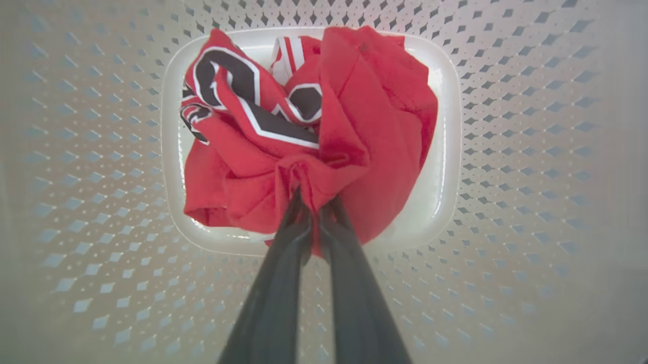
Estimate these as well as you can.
Operator: Depth to the spot at pixel x=445, y=45, please. Report lengths in centimetres. Return JSON.
Robot: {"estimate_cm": 20}
Operator: Ranking the spot at pixel x=458, y=314 and the spot at pixel x=197, y=267 by distance from the camera, which comes out farther? Return JSON.
Robot: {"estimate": "spot at pixel x=197, y=267"}
Operator: Distance, the spot at pixel x=442, y=16 to the spot at pixel x=458, y=314? Report lengths in centimetres. Return JSON.
Robot: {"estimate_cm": 20}
Operator: What distance is the spot at pixel x=310, y=24 from the camera at? Report lengths in centimetres. Return JSON.
Robot: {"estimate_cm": 20}
Operator: How far are the spot at pixel x=445, y=45 and the spot at pixel x=310, y=24 from each other? Report lengths in centimetres. Return JSON.
Robot: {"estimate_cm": 11}
Operator: The spot at pixel x=389, y=234 farther than the spot at pixel x=442, y=16 by? Report lengths in centimetres. Return JSON.
Robot: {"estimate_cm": 6}
Operator: distance from camera to the spot at pixel x=428, y=25? Report lengths in centimetres. Return JSON.
Robot: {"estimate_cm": 19}
